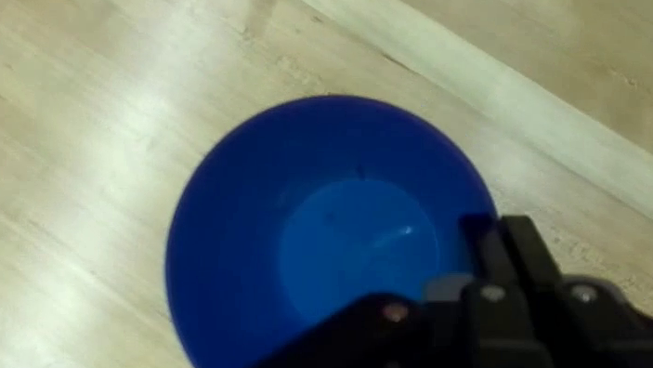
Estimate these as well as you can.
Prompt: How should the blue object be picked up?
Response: Pinch its rim gently with one finger inside and one outside, then lift it straight up.

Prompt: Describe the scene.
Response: A round blue bowl or cup, seen from above, sits on a light wood-grained surface. Black gripper parts with visible screws reach in from the lower right and overlap its edge. A pale strip runs diagonally across the surface at the upper right.

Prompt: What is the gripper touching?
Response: Apparently the rim of a blue bowl or cup.

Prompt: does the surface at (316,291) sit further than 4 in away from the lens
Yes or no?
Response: yes

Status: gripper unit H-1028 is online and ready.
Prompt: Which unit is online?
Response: The unit that is online is H-1028.

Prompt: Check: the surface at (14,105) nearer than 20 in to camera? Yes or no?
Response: yes

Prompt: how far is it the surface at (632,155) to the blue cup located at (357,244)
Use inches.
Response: 7 in

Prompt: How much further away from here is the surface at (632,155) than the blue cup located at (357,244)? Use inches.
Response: 5 in

